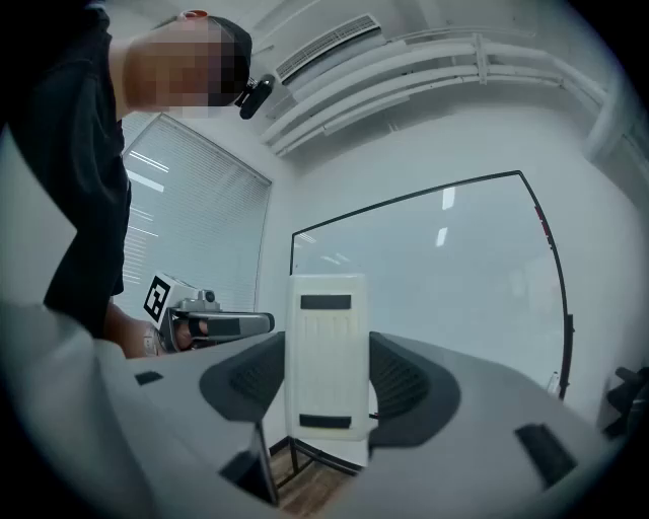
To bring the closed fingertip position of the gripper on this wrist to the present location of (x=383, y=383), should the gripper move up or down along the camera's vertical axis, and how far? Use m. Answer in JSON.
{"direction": "down", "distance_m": 0.027}

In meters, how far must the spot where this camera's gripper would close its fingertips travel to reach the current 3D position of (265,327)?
0.090

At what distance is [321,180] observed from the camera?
1.455 metres

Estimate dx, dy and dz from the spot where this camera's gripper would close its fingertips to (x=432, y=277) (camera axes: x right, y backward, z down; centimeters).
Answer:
(40.8, -40.0, 2.3)

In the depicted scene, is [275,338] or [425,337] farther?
[425,337]

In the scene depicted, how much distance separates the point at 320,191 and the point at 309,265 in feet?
2.931

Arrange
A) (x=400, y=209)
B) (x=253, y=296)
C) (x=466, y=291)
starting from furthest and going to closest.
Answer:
(x=253, y=296), (x=400, y=209), (x=466, y=291)

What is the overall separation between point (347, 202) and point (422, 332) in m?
1.049

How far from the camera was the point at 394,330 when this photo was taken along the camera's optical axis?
1.761 feet

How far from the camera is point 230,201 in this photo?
104.0 cm

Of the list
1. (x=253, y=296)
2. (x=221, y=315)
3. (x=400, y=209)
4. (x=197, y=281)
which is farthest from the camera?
(x=253, y=296)

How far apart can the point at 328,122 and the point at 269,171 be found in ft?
2.440

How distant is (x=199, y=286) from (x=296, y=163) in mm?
1691

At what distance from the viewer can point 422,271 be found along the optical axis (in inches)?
20.98

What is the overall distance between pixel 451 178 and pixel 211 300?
4.221 feet

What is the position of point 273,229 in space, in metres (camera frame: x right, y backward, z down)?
(-0.477, -1.339, -0.251)

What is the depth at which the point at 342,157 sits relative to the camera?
1.379 meters

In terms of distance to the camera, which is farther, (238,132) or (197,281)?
(238,132)

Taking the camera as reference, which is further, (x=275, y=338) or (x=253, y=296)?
(x=253, y=296)

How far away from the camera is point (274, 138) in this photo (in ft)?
4.485

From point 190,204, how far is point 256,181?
62.0cm

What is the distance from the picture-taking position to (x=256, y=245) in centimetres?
118.0

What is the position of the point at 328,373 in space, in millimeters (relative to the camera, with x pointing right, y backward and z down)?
(2, -92, 81)

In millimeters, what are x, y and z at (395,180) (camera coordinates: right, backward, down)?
(517, -1005, -563)

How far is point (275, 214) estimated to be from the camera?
4.512ft

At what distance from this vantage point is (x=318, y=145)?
167.4 cm

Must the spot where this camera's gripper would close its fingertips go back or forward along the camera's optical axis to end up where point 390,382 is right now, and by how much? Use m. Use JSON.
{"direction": "back", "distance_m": 0.035}
